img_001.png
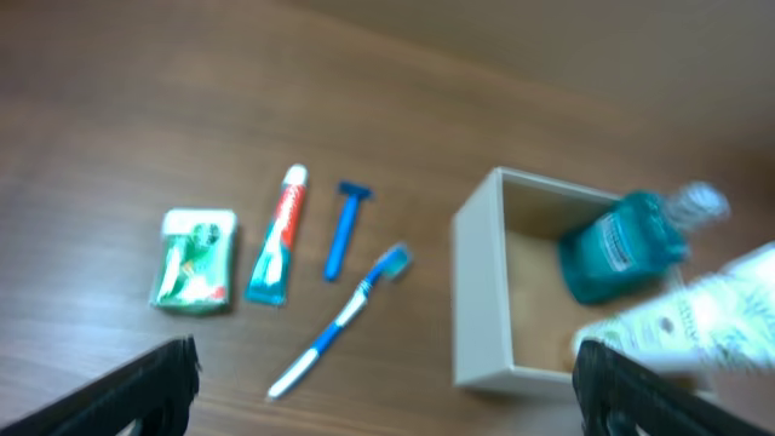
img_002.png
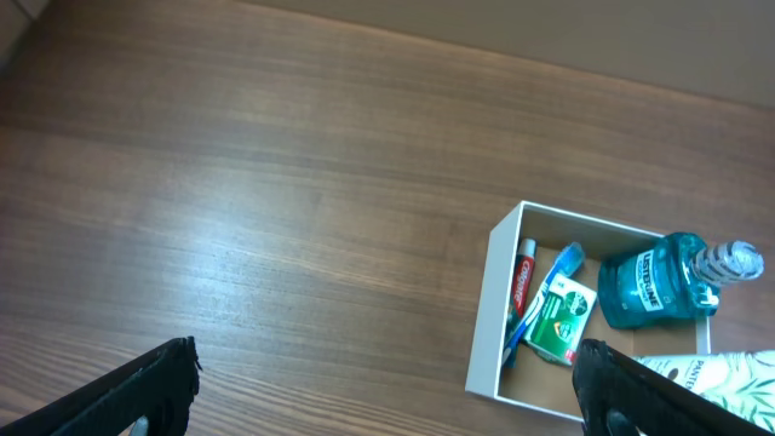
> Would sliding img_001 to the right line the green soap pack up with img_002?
yes
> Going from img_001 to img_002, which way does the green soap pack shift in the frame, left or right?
right
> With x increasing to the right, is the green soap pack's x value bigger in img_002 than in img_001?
yes
